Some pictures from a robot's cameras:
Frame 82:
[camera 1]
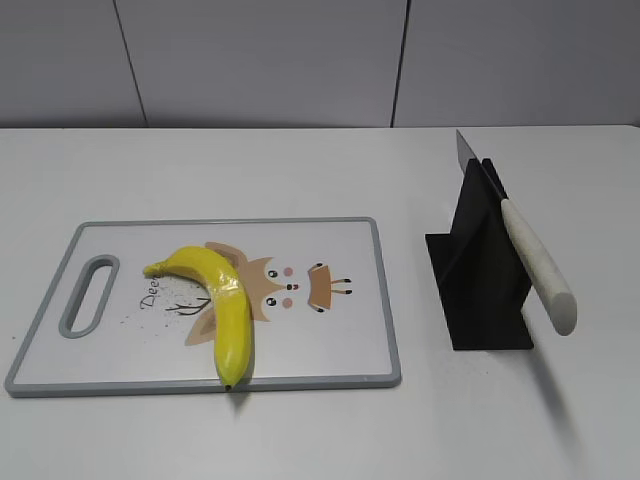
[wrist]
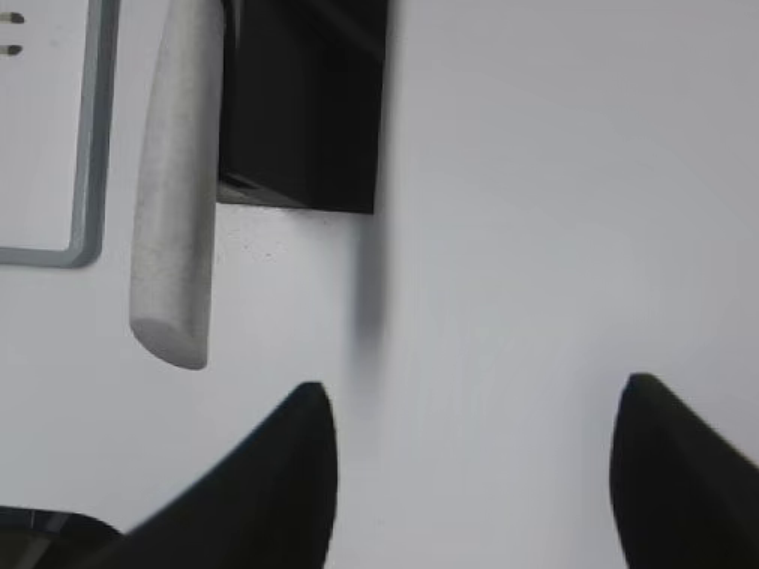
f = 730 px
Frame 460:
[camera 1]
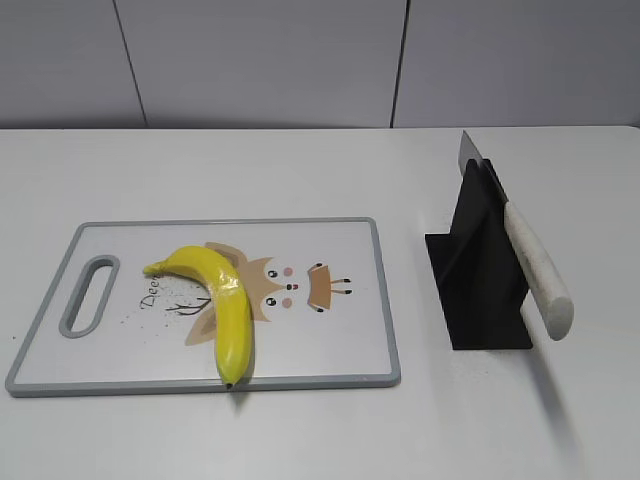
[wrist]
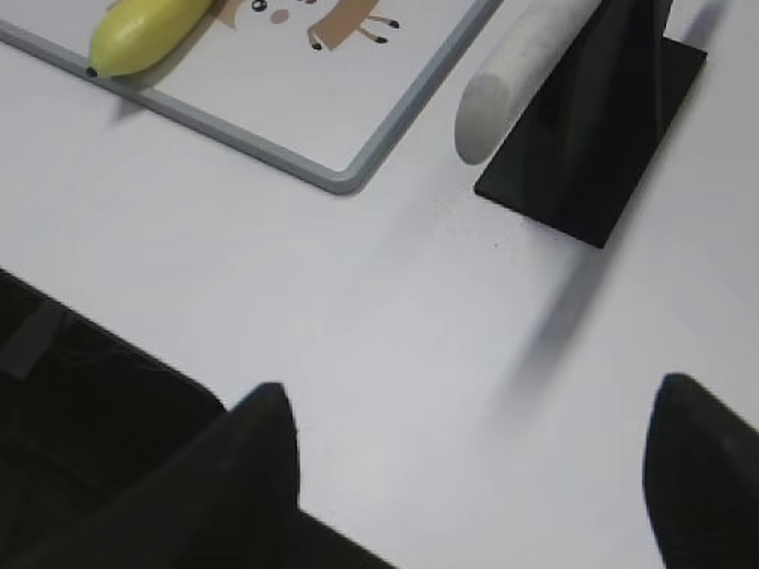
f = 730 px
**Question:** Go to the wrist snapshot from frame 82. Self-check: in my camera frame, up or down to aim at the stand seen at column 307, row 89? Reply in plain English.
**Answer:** For pointing at the stand seen at column 307, row 89, the required shift in the wrist image is up.

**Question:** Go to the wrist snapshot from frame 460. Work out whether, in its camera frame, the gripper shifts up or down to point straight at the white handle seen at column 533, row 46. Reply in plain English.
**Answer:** To aim directly at the white handle seen at column 533, row 46, the end effector must shift, in its own camera frame, up.

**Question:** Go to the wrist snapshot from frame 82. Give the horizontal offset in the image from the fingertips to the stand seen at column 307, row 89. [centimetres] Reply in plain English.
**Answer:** With respect to the gripper tips, the lateral displacement of the stand seen at column 307, row 89 is 7.0 cm to the left.

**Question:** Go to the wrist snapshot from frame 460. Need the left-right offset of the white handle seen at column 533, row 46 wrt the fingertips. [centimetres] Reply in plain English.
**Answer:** The left-right offset of the white handle seen at column 533, row 46 with respect to the end effector is 2.3 cm to the right.

